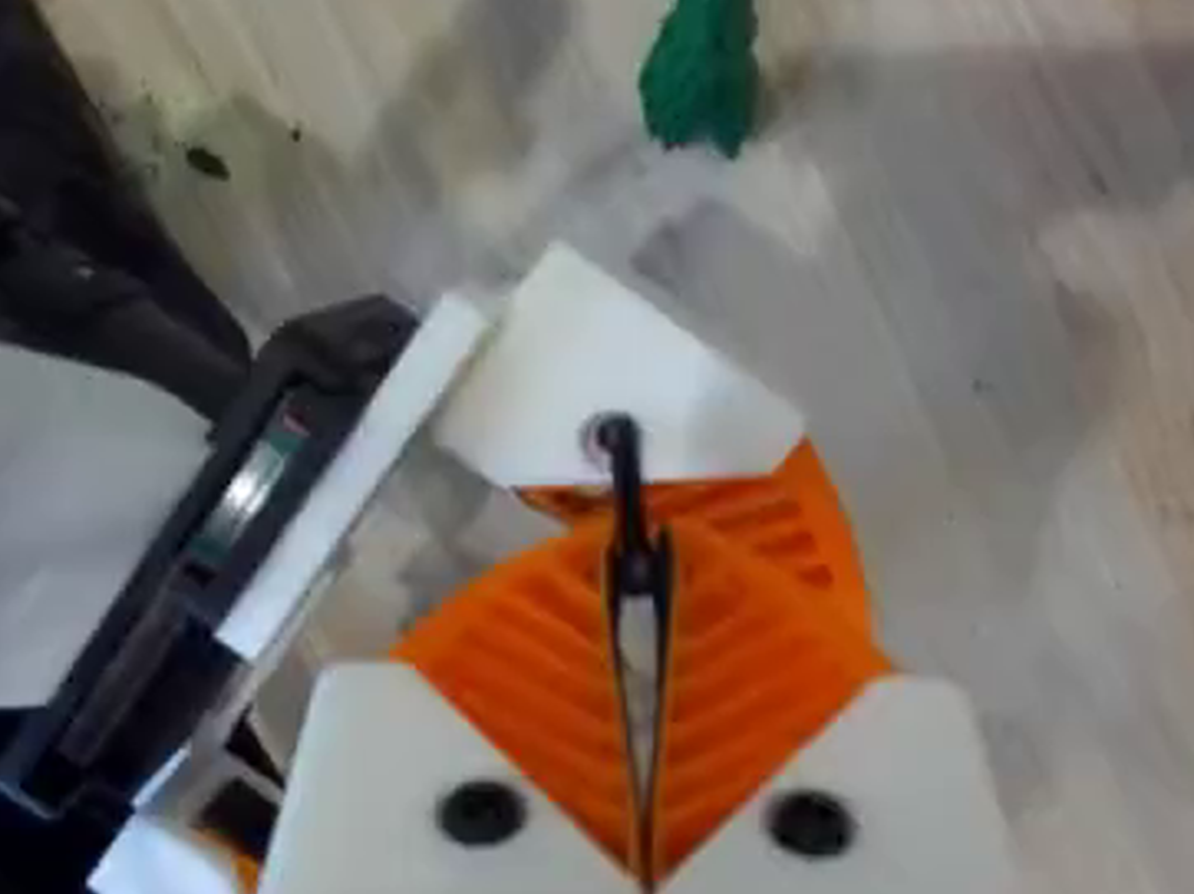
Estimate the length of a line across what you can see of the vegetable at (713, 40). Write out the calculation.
Physical size ~ 2.7 cm
Endpoints: (653, 37), (752, 43)
Size in the image = sqrt((752 - 653)**2 + (43 - 37)**2) = 99 px
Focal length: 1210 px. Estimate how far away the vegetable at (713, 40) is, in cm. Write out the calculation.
Distance from the camera = focal length * physical size / size in the image = 1210 * 2.7 / 99 = 33.0 cm
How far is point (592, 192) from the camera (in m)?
0.361
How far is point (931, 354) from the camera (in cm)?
35.8
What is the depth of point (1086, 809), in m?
0.393
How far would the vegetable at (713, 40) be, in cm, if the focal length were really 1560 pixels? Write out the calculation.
Distance from the camera = focal length * physical size / size in the image = 1560 * 2.7 / 99 = 42.5 cm
